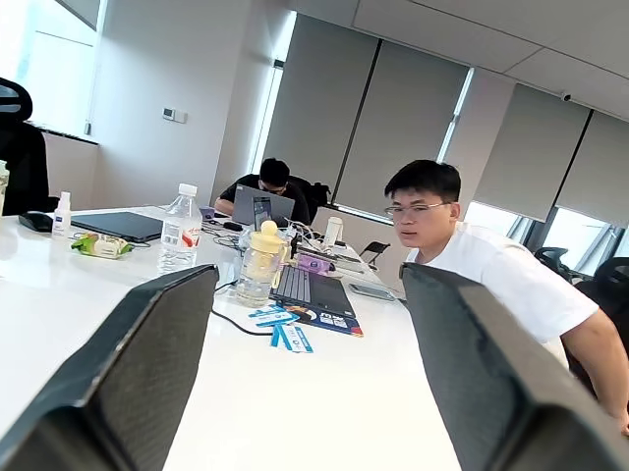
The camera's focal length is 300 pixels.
Operator: How far does the surface at x=467, y=426 lie from the point of view of this shot?
[a] 129 mm
[b] 487 mm
[c] 66 mm
[d] 251 mm
Robot: c
Operator: Of the surface at x=436, y=209 and the surface at x=470, y=417, which is a longer way from the camera?
[a] the surface at x=470, y=417
[b] the surface at x=436, y=209
Robot: b
Operator: The surface at x=146, y=287 from the surface at x=470, y=417, distance?
[a] 81 mm
[b] 136 mm
Robot: a
Operator: Given the surface at x=261, y=263 and the surface at x=135, y=311, return the one farther from the camera.
[a] the surface at x=261, y=263
[b] the surface at x=135, y=311
Robot: a
Operator: Checking: how far is the surface at x=146, y=287 from my camera right now?
[a] 18 mm
[b] 73 mm
[c] 9 mm
[d] 36 mm
Robot: b
Operator: how far away is the surface at x=303, y=286 from the camera in this shot
[a] 143 mm
[b] 910 mm
[c] 491 mm
[d] 265 mm
Robot: b
